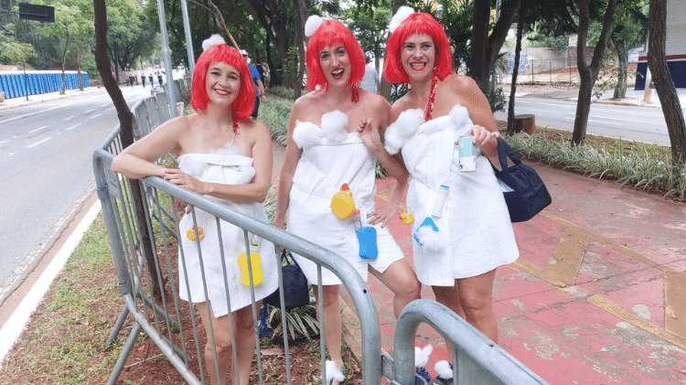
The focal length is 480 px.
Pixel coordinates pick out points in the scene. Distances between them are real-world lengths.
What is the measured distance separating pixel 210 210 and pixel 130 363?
1910mm

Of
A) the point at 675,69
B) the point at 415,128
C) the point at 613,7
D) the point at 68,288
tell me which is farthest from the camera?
the point at 675,69

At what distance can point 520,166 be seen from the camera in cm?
232

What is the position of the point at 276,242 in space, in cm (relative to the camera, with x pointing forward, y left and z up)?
(147, 20, -15)

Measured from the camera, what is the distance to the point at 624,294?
11.8ft

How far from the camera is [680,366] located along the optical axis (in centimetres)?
274

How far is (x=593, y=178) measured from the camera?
7.02 m

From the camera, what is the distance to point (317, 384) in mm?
2744

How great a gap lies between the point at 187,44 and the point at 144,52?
57.3m

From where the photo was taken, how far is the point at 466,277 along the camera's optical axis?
225 cm

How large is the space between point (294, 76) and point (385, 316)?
10.9 metres

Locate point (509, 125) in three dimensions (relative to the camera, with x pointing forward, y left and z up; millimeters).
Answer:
(10898, -3777, 1511)

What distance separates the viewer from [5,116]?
21453 mm

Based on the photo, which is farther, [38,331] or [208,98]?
[38,331]

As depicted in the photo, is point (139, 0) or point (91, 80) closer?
point (139, 0)

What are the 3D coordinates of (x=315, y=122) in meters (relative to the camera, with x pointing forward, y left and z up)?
(2.48, 0.14, 0.36)

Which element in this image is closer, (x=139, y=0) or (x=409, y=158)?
(x=409, y=158)

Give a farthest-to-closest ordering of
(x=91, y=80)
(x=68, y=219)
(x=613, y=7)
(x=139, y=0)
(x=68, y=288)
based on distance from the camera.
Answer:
(x=91, y=80), (x=139, y=0), (x=613, y=7), (x=68, y=219), (x=68, y=288)

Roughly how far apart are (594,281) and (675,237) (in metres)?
1.53

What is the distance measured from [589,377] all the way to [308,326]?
5.57 ft

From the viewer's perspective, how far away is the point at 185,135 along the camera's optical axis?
92.2 inches

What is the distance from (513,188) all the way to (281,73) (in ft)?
94.2

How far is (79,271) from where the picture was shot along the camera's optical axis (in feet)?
14.7
